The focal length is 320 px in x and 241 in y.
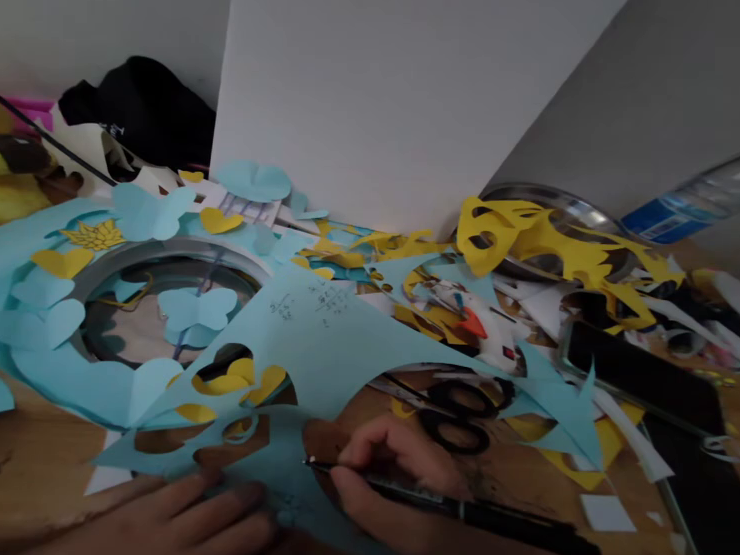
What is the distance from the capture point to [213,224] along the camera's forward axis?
0.218m

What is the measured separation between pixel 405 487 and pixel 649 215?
467mm

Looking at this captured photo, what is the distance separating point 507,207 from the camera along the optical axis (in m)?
0.380

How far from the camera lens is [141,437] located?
17.1 cm

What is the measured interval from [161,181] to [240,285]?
0.534ft

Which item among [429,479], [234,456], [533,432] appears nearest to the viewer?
[429,479]

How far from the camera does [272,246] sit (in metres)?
0.235

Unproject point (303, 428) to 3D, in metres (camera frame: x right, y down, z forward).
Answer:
(-0.047, 0.141, 0.209)

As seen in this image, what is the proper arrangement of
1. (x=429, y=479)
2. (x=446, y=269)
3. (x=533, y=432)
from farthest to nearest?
(x=446, y=269)
(x=533, y=432)
(x=429, y=479)

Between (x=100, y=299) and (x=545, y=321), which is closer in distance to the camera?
(x=100, y=299)

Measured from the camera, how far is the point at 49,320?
0.146 meters

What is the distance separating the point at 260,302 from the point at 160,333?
78 millimetres

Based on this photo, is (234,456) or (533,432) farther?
(533,432)

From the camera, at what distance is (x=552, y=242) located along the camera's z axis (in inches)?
14.58

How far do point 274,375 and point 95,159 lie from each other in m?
0.326

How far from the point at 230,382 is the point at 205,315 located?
0.066 metres

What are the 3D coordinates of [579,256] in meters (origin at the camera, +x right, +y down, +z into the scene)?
(0.192, -0.025, 0.359)

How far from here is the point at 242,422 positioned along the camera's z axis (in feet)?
0.646

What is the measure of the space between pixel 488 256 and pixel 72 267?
0.348 metres

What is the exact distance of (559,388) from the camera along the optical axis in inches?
12.02

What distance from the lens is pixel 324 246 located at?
319mm

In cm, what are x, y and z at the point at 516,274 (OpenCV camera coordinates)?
(15.9, -0.3, 40.8)
